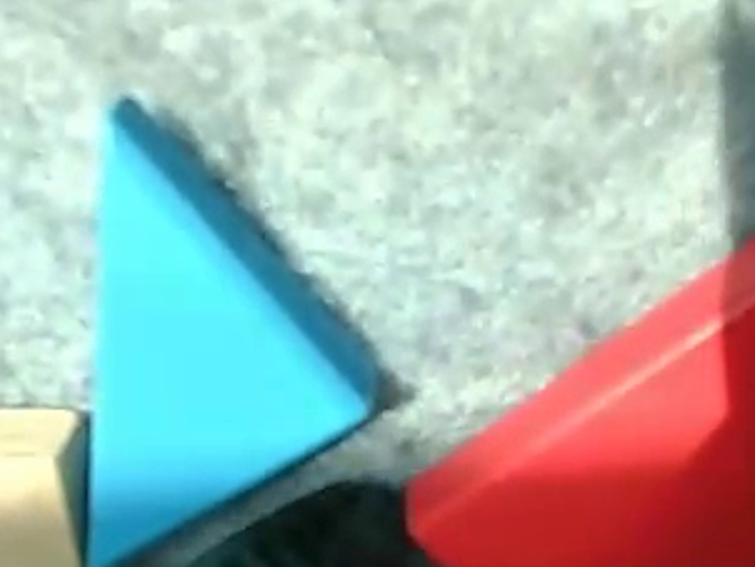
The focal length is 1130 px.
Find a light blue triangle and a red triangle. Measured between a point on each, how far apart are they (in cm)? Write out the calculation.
Light blue triangle: at (228, 375), depth ≈ 9.9 cm
Red triangle: at (693, 520), depth ≈ 10.7 cm
Offset in the image plane ≈ 4.5 cm
Depth offset = 10.7 - 9.9 = 0.8 cm
Straight-line distance = √(offset in the image plane² + depth offset²) = √(4.5² + 0.8²) = 4.6 cm
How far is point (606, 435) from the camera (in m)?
0.10
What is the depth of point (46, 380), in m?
0.11
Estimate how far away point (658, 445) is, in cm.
10.4
